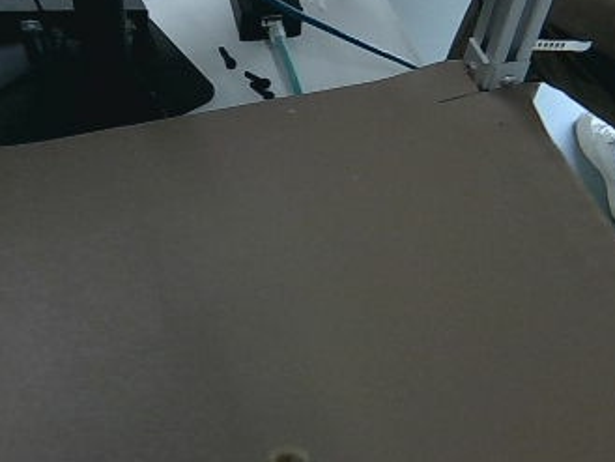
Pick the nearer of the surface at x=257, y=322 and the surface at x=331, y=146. The surface at x=257, y=322.
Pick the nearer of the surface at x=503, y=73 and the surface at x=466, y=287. The surface at x=466, y=287.
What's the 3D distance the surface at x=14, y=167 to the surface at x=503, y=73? About 33.5 cm.
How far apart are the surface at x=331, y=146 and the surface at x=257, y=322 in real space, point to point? About 13.9 cm.
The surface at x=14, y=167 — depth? About 53.3 cm.
